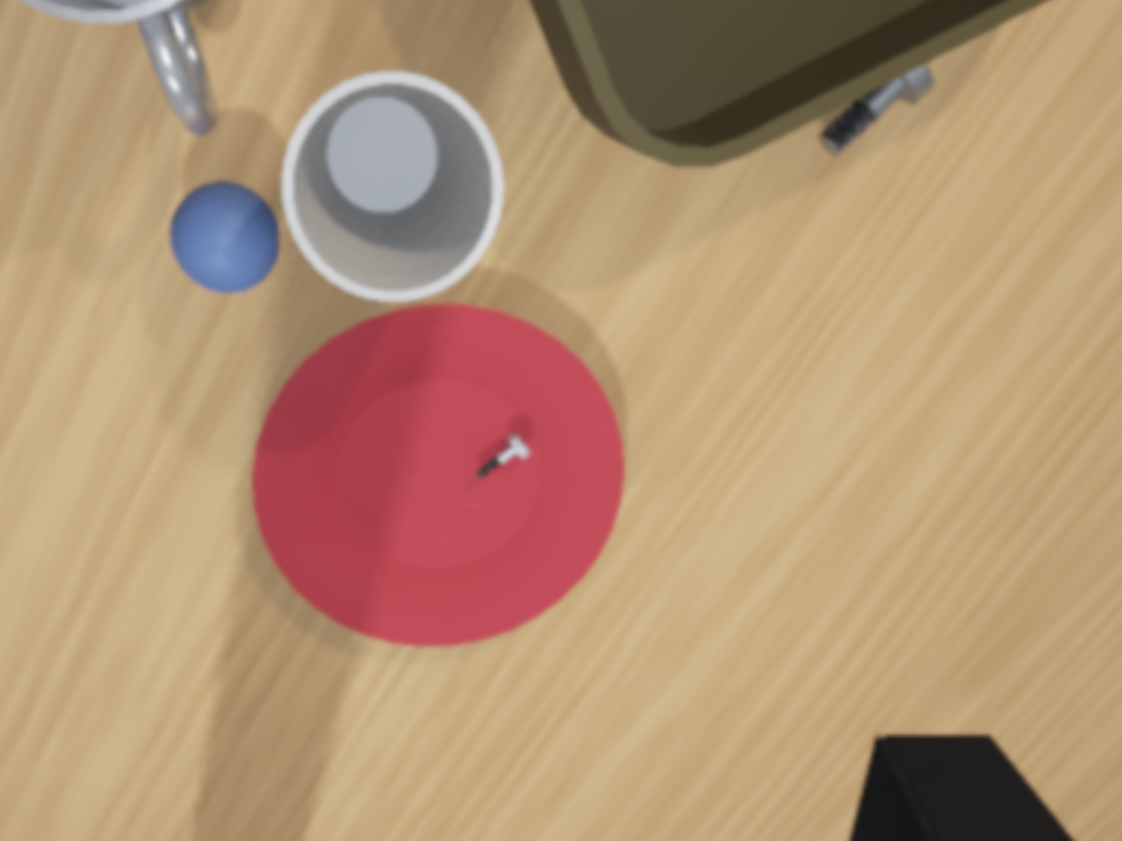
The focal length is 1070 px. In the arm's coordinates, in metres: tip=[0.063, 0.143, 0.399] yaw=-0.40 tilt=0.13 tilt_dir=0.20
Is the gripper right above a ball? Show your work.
Ball: at (226, 238)
Spot straight below the gripper: (335, 184)
Error right in the image ≈ -0.038 m
Error up in the image ≈ -0.012 m
Image right, in the arm's axes = (cos(yaw), sin(yaw)) = (cos(-0.40), sin(-0.40)) = (0.921, -0.389)
Image up, in the arm's axes = (-sin(yaw), cos(yaw)) = (0.389, 0.921)
Move = error right × image right + error up × image up = -0.038 × (0.921, -0.389) + (-0.012) × (0.389, 0.921) = (-0.040, 0.004) m
Goal = tip + move = (0.063, 0.143) + (-0.040, 0.004) = (0.023, 0.147) m
Distance to move = √((-0.040)² + 0.004²) = 0.040 m
Lined up (within 0.02 m)? 0.040 ≥ 0.02, so no
